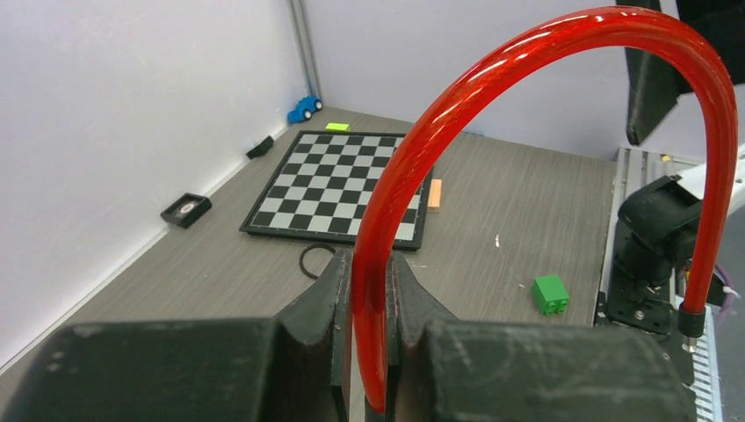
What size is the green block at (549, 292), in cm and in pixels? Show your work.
True size ≈ 4.8 cm
Endpoints: (547, 276), (553, 313)
Size in pixels = √((553 − 547)² + (313 − 276)²) = 37 px
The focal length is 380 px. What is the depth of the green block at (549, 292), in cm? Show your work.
Distance from the camera = focal length × true size ÷ size in pixels = 380 × 4.8 ÷ 37 = 49.3 cm
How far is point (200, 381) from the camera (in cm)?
3.1
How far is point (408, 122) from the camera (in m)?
0.905
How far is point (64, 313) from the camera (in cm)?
59.6
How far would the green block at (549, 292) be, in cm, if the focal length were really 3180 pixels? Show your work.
Distance from the camera = focal length × true size ÷ size in pixels = 3180 × 4.8 ÷ 37 = 412.5 cm
